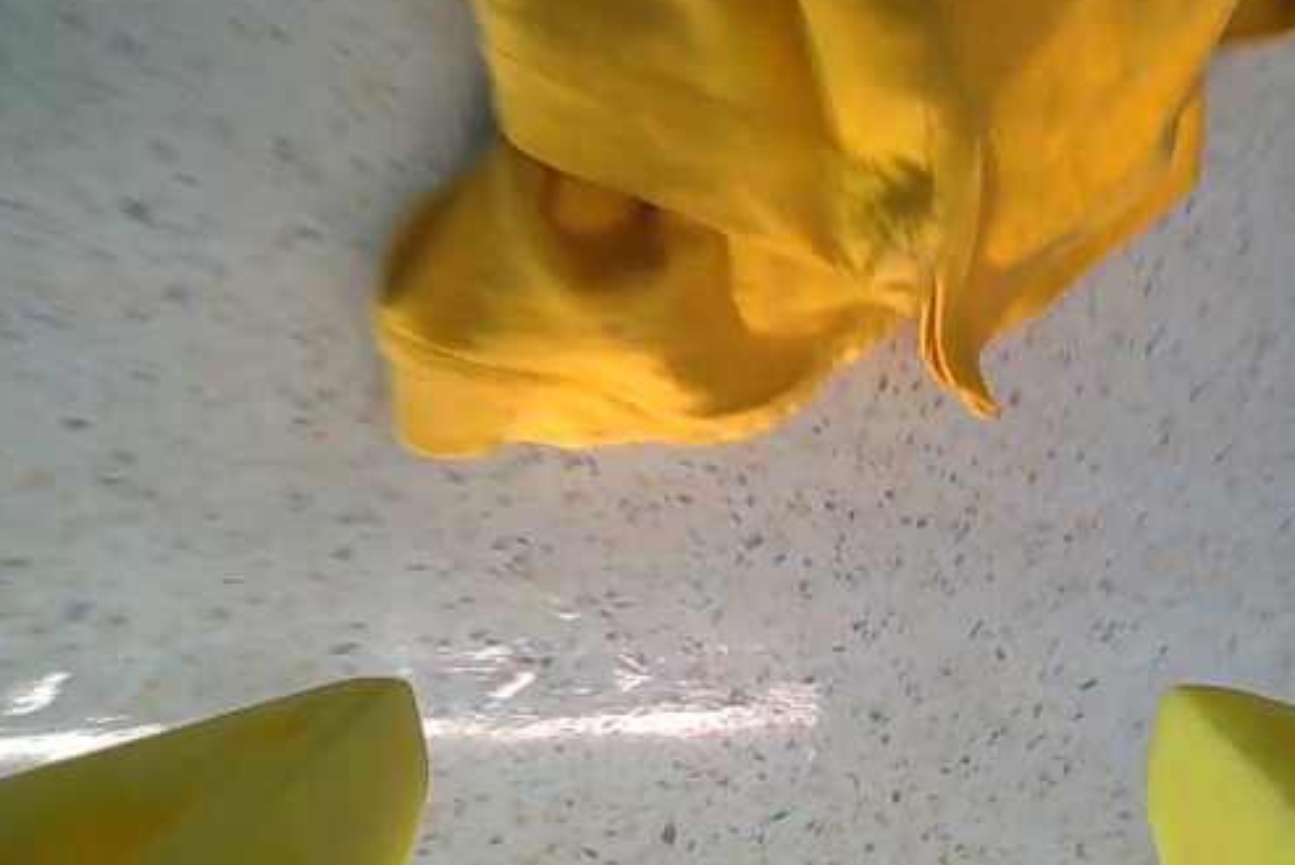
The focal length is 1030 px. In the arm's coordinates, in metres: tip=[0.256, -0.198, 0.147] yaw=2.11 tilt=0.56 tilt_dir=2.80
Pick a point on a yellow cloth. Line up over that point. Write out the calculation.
Yellow cloth: at (855, 17)
Where the gripper would land: (505, 450)
Gap right in the image: about 0.045 m
Gap up in the image: about 0.079 m
Image right, in the arm's axes = (cos(yaw), sin(yaw)) = (cos(2.11), sin(2.11)) = (-0.513, 0.858)
Image up, in the arm's axes = (-sin(yaw), cos(yaw)) = (-0.858, -0.513)
Move = gap right * image right + gap up * image up = 0.045 * (-0.513, 0.858) + 0.079 * (-0.858, -0.513) = (-0.091, -0.002) m
Target = tip + move = (0.256, -0.198) + (-0.091, -0.002) = (0.165, -0.200) m
Length of the move = sqrt((-0.091)^2 + (-0.002)^2) = 0.091 m
Lined up to begin with (within 0.02 m)? 0.091 >= 0.02, so no
